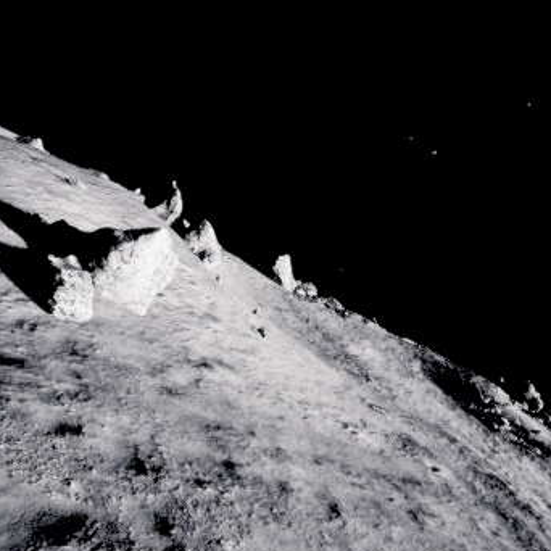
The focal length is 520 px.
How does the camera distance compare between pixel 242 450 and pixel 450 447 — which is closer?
pixel 242 450

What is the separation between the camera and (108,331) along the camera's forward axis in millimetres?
12939

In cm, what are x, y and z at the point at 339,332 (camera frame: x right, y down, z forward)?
(596, 497, 4841)

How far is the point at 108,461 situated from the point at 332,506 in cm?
473

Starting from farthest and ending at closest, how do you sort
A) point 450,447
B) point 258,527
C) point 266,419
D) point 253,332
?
point 450,447
point 253,332
point 266,419
point 258,527

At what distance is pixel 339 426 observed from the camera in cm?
1730

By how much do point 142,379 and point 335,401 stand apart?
10.6m

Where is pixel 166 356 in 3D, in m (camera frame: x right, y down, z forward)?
(-2.73, 1.97, 13.68)

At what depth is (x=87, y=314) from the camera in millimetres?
12658

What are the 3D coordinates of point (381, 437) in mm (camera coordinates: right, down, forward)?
(3783, 5570, 19123)

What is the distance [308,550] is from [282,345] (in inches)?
671

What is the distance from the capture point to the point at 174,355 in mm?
14153

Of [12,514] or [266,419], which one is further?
[266,419]

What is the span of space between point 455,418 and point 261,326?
74.9ft

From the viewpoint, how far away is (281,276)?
5375 cm

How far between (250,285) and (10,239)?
32601 millimetres

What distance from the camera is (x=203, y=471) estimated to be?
836 centimetres

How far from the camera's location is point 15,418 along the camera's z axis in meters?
6.76

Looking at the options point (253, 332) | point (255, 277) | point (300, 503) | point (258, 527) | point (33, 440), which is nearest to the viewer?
point (33, 440)

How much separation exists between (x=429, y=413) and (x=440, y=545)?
2644 centimetres

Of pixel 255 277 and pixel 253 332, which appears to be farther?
pixel 255 277

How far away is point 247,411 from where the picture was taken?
13330 mm

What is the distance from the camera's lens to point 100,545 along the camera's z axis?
16.9 feet
